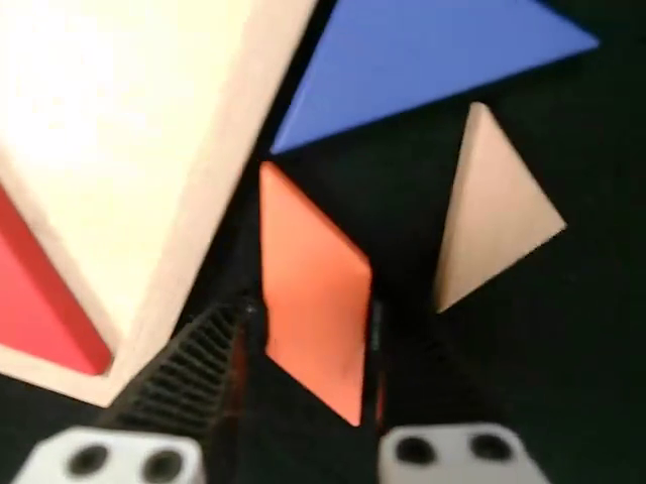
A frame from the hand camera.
* **depth to the wooden tray located at (x=207, y=232) (mm):** 107
* **depth to the dark blue triangle located at (x=424, y=55) (mm):** 89
* **depth to the tan triangle located at (x=490, y=212) (mm):** 107
* **depth to the spot at pixel (x=623, y=185) (mm):** 107
* **depth to the spot at pixel (x=50, y=184) (mm):** 105
* **depth to the spot at pixel (x=214, y=20) (mm):** 91
* **the spot at pixel (x=247, y=304) camera depth (mm):** 114
